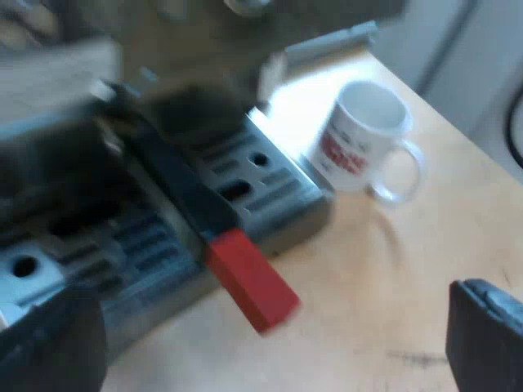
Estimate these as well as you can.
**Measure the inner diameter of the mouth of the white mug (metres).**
0.069 m

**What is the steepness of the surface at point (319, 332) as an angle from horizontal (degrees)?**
0 deg

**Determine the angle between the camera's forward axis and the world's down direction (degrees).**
41 deg

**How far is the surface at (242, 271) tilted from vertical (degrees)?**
87 deg

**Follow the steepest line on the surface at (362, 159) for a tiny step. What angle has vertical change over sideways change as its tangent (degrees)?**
78 deg

